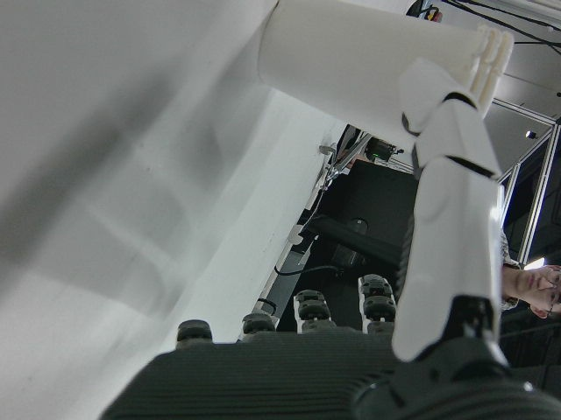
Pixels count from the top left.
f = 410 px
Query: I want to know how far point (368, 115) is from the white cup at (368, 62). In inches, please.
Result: 1.0 inches.
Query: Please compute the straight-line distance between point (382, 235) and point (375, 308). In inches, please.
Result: 27.6 inches.
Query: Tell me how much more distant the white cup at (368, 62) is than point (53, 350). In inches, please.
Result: 1.4 inches.
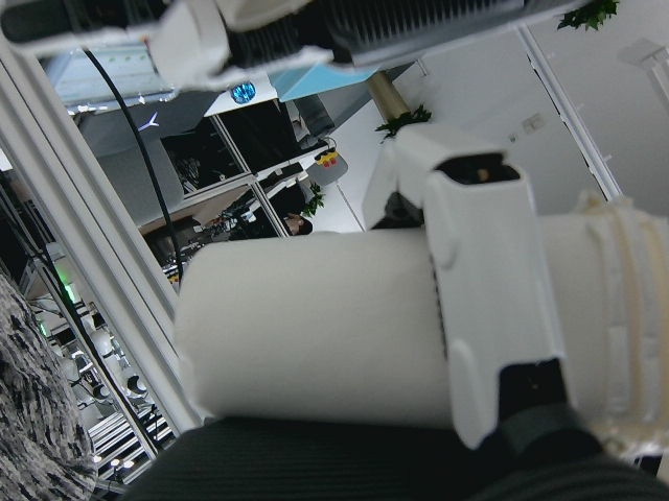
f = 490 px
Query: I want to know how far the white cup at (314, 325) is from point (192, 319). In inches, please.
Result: 1.3 inches.
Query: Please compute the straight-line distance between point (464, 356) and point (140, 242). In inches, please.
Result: 16.2 inches.
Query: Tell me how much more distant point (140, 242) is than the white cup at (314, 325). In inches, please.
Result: 13.2 inches.
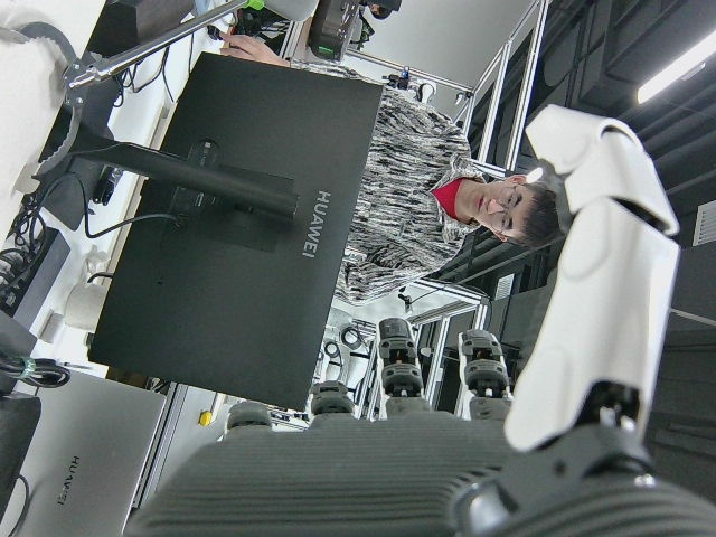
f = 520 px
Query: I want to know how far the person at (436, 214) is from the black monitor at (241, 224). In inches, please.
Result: 34.4 inches.
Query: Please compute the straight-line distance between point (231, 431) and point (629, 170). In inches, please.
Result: 6.9 inches.
